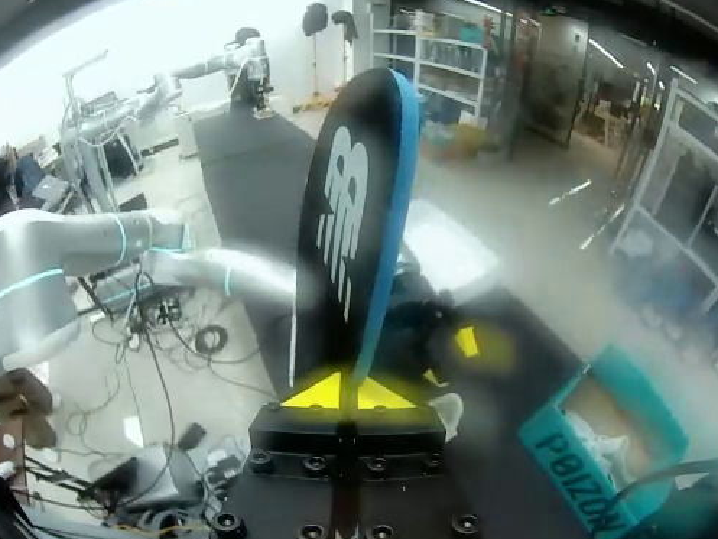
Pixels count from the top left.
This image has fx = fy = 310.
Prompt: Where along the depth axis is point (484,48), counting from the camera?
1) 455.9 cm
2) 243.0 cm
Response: 2

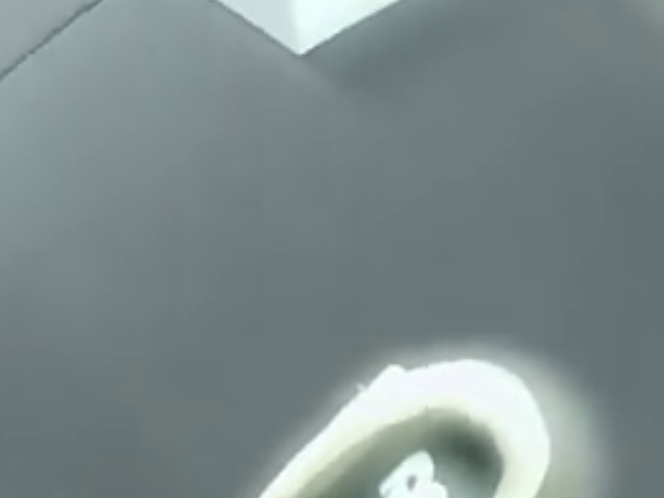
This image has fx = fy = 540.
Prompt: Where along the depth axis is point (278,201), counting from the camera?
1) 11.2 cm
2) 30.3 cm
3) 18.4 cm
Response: 2

